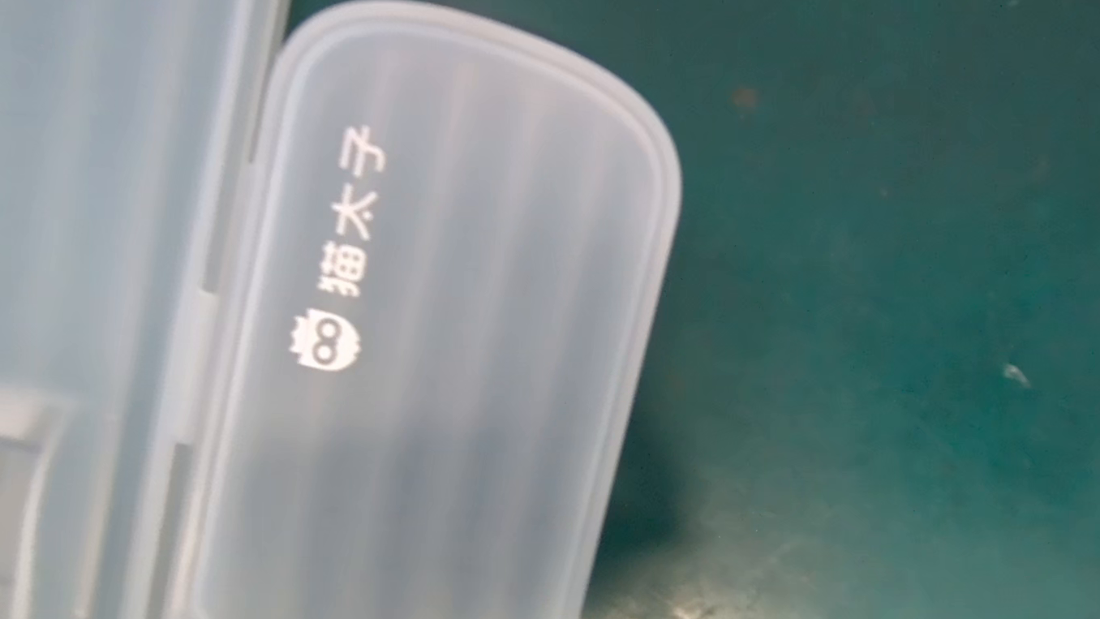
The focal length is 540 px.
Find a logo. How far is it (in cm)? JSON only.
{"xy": [337, 341], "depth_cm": 9.9}
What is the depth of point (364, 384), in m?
0.10
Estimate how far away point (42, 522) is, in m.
0.10
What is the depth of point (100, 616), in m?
0.10
